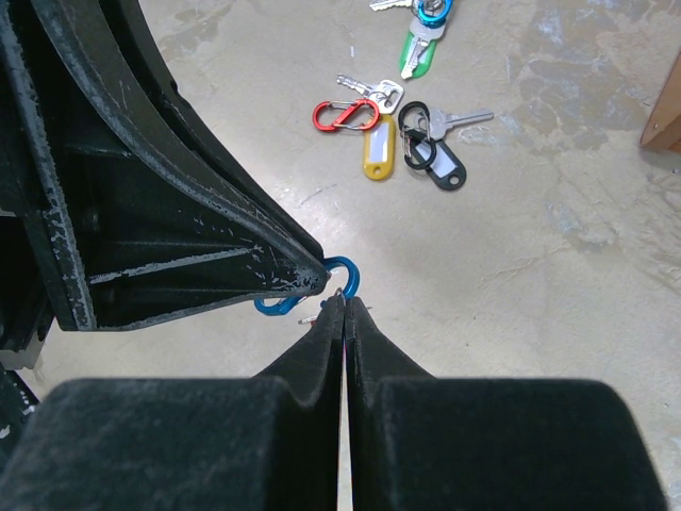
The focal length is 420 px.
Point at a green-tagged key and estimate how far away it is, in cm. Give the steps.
Location: (421, 39)
Opposite edges: (412, 77), (427, 27)
Apparent size = √((427 − 412)² + (77 − 27)²) = 52 px
Actual size ≈ 3.9 cm
Depth = focal length × actual size / apparent size = 420 × 3.9 / 52 = 31.5 cm
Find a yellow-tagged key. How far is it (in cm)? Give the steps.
Location: (379, 138)
Opposite edges: (379, 120), (379, 179)
Apparent size = 179 − 120 = 59 px
Actual size ≈ 4.4 cm
Depth = focal length × actual size / apparent size = 420 × 4.4 / 59 = 31.3 cm
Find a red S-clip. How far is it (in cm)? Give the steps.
Location: (351, 106)
Opposite edges: (313, 116), (379, 114)
Apparent size = √((379 − 313)² + (116 − 114)²) = 66 px
Actual size ≈ 5.0 cm
Depth = focal length × actual size / apparent size = 420 × 5.0 / 66 = 31.8 cm
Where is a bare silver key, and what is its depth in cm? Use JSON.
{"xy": [386, 93], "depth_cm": 30.3}
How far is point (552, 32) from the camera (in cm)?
28.1
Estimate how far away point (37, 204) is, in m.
0.10
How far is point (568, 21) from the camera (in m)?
0.28
